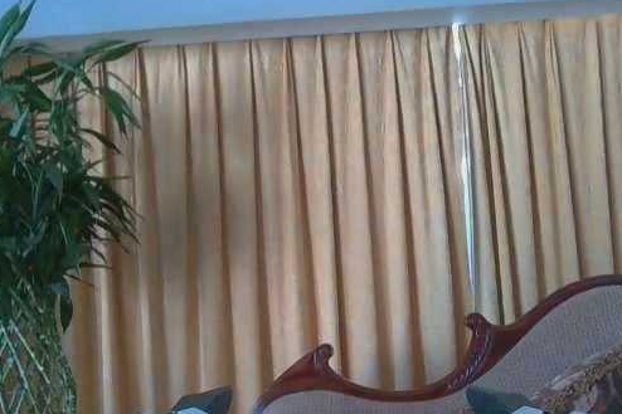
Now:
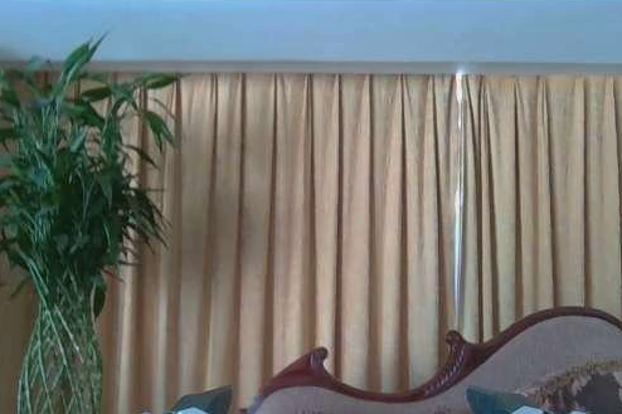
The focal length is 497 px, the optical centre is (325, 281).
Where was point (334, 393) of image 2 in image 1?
[343, 395]
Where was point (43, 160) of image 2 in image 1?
out of view
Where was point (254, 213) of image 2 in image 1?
[238, 198]
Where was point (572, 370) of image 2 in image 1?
[621, 349]
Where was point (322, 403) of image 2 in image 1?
[331, 409]
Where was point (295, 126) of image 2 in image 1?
[276, 98]
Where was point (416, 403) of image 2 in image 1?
[438, 400]
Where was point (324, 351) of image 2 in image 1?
[328, 348]
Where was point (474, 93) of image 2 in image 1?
[473, 46]
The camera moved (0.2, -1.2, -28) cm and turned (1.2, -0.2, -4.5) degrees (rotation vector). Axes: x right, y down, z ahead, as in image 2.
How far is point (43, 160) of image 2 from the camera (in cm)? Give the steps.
In image 1: out of view, so can't triangulate
Depth by eye ~ 181.6 cm
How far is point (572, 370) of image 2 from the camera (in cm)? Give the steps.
In image 1: (621, 349)
Lens distortion: small
Corrected for the turn = (621, 349) rotated by (-1.2, 0.2, 4.5) degrees = (618, 383)
Disparity in x = 618 - 572 = 46 px
Pixels from centre = 618 - 325 = 293 px
Depth = (focal length * move right - pixels from centre * move ahead) / disparity = (497 * 0.2 - 293 * (-28)) / 46 = (99.4 - (-8204)) / 46 = 8303.4 / 46 = 180.5 cm
